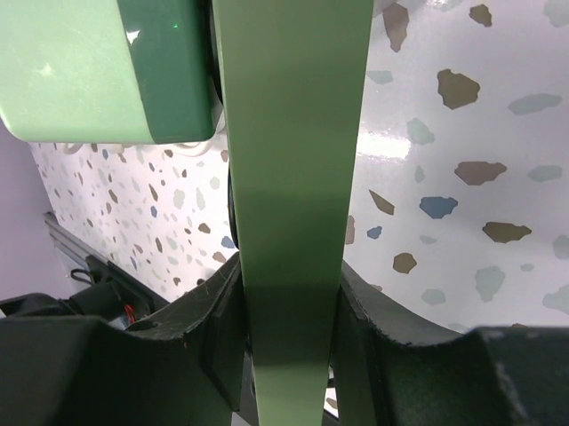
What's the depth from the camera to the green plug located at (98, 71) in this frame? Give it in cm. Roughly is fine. 7
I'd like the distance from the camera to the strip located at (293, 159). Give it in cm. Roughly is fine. 8
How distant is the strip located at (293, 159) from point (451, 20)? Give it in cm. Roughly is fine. 12
